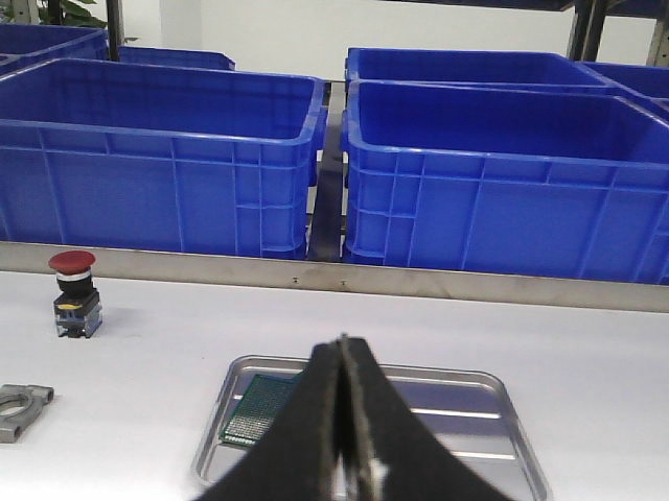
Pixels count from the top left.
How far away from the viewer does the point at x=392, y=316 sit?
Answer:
Close to 0.561 metres.
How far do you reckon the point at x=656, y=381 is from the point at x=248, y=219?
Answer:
~0.436 metres
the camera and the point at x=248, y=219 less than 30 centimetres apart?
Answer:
nope
